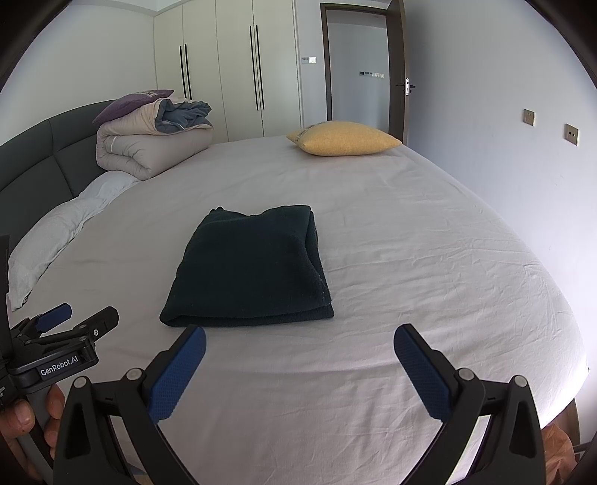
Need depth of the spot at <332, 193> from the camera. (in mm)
597 mm.
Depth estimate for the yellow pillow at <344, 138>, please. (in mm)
Close to 806 mm.
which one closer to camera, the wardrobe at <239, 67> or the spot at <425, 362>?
The spot at <425, 362>, by the look of it.
